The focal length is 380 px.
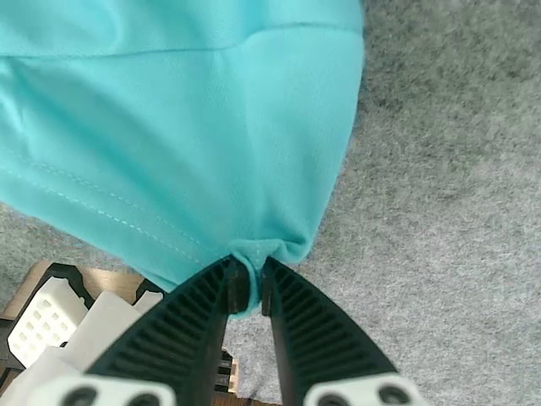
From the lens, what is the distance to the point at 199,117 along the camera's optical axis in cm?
16.8

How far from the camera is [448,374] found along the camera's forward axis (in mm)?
247

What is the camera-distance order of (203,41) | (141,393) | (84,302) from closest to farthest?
(141,393) < (203,41) < (84,302)

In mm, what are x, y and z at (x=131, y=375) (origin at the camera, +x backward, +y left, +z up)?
(-79, 31, -36)

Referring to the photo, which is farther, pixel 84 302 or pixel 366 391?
pixel 84 302

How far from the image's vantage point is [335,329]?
0.095 meters

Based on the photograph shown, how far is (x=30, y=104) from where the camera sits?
169 millimetres

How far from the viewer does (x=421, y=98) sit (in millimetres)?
173

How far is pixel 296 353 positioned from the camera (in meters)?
0.089

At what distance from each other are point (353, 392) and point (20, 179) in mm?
175

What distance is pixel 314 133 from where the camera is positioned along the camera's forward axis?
0.160m

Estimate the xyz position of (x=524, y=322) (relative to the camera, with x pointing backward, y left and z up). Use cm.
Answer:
(-22.7, -14.6, -7.1)

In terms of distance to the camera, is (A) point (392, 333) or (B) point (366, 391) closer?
(B) point (366, 391)

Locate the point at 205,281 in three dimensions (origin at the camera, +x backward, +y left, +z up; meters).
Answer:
(-0.116, 0.022, -0.024)

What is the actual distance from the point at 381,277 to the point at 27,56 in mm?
204

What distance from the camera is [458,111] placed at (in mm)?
174

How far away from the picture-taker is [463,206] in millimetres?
195

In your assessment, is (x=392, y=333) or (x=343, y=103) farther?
(x=392, y=333)

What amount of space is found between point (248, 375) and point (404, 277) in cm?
12.3

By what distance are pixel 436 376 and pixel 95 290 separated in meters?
0.222

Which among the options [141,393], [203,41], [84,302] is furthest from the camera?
[84,302]

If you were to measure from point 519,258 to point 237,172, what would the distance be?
6.29 inches

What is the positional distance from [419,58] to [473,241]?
0.101 meters
